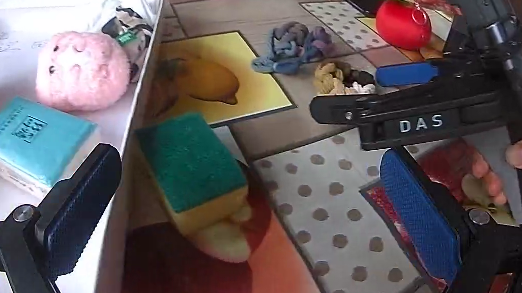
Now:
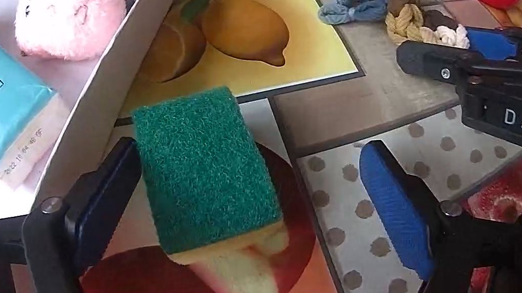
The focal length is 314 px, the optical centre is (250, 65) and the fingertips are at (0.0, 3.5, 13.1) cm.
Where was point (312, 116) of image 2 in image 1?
[260, 134]
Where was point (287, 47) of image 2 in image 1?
[238, 92]
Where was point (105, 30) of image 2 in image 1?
[121, 82]
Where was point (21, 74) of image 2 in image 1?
[60, 116]
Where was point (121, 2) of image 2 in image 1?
[128, 63]
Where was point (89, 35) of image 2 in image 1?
[111, 86]
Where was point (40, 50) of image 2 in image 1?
[65, 102]
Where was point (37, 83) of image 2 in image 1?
[79, 121]
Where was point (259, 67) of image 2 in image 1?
[219, 105]
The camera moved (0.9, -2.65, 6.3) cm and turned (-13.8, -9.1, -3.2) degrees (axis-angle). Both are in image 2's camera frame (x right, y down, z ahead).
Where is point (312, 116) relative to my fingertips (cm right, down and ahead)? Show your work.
In image 1: (260, 134)
Lens distortion: small
Corrected for the turn = (260, 134) rotated by (13.8, 9.1, 3.2) degrees = (308, 60)
Shift in y = 60 - 116 = -56 px
Pixels from centre = 60 - 65 = -5 px
Depth = (focal length · move down - pixels from centre · move ahead) / shift = (314 · (-2.65) - (-5) · 6.3) / (-56) = (-832.1 - (-31.5)) / (-56) = -800.6 / (-56) = 14.3 cm
Right of the camera = (x - centre x) · depth / focal length = (312 - 250) · 14.3 / 314 = 2.8 cm
Down from the camera = (y - centre y) · depth / focal length = (116 - 65) · 14.3 / 314 = 2.3 cm
Offset = (right, down, depth) - fingertips = (2.8, 2.3, 14.3) - (0.0, 3.5, 13.1) = (2.8, -1.2, 1.2) cm
If I closed now, would that point be between the fingertips? maybe
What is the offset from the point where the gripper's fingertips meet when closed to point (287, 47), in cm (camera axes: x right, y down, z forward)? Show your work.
In image 1: (238, 92)
Lens distortion: small
Corrected for the turn = (238, 92) rotated by (13.8, 9.1, 3.2) degrees = (289, 16)
Shift in y = 16 - 47 = -31 px
Pixels from centre = 16 - 65 = -49 px
Depth = (focal length · move down - pixels from centre · move ahead) / shift = (314 · (-2.65) - (-49) · 6.3) / (-31) = (-832.1 - (-308.7)) / (-31) = -523.4 / (-31) = 16.9 cm
Right of the camera = (x - centre x) · depth / focal length = (287 - 250) · 16.9 / 314 = 2.0 cm
Down from the camera = (y - centre y) · depth / focal length = (47 - 65) · 16.9 / 314 = -1.0 cm
Offset = (right, down, depth) - fingertips = (2.0, -1.0, 16.9) - (0.0, 3.5, 13.1) = (2.0, -4.5, 3.8) cm
If I closed now, would that point be between the fingertips? no
